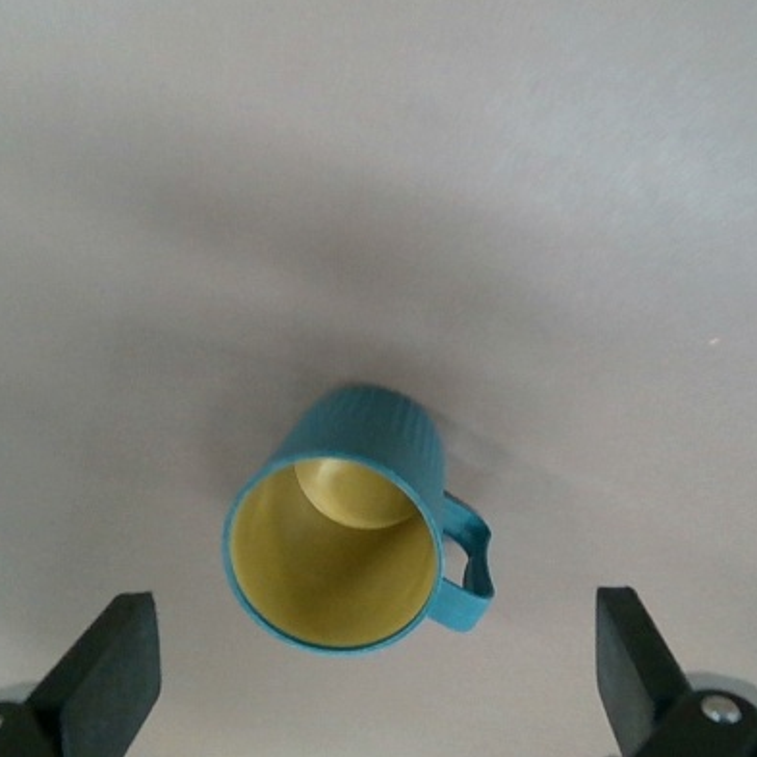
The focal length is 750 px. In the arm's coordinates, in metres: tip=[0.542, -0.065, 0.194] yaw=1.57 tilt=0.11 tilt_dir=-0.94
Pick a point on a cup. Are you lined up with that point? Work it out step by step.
Cup: pixel (355, 521)
Spot straight below the gripper: (435, 385)
Error right in the picture ≈ -0.040 m
Error up in the picture ≈ -0.069 m
Picture right, in the arm's axes = (cos(yaw), sin(yaw)) = (cos(1.57), sin(1.57)) = (0.001, 1.000)
Picture up, in the arm's axes = (-sin(yaw), cos(yaw)) = (-1.000, 0.001)
Move = error right · picture right + error up · picture up = -0.040 · (0.001, 1.000) + (-0.069) · (-1.000, 0.001) = (0.069, -0.040) m
Goal = tip + move = (0.542, -0.065) + (0.069, -0.040) = (0.611, -0.105) m
Distance to move = √(0.069² + (-0.040)²) = 0.080 m
Lined up (within 0.02 m)? 0.080 ≥ 0.02, so no
